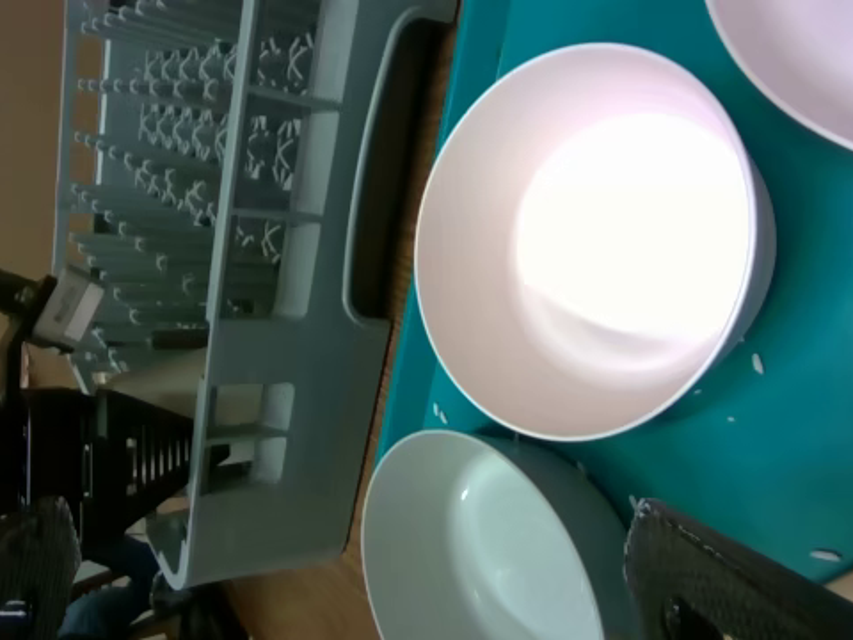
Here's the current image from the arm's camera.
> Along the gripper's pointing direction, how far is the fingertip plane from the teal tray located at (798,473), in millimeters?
The forward offset of the teal tray located at (798,473) from the gripper's fingertips along the gripper's axis is 60 millimeters.
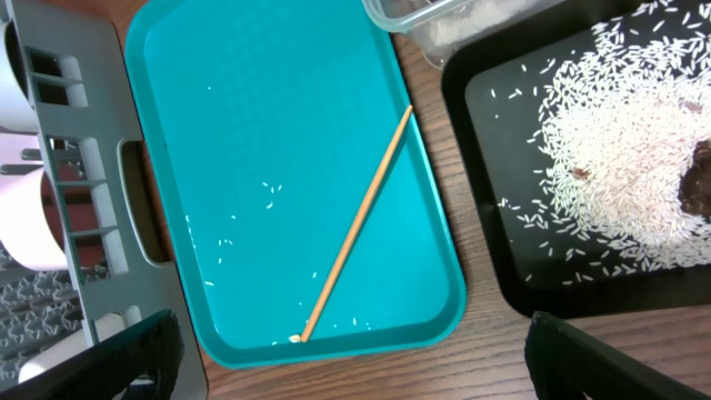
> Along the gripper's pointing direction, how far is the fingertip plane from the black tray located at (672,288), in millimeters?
The forward offset of the black tray located at (672,288) from the gripper's fingertips along the gripper's axis is 110 millimeters.
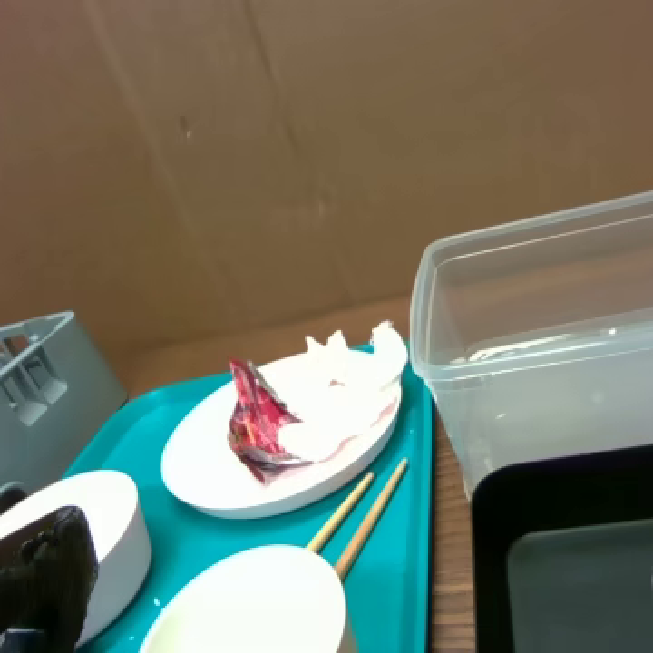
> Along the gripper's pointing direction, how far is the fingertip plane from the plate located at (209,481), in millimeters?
The forward offset of the plate located at (209,481) from the gripper's fingertips along the gripper's axis is 262 millimeters.
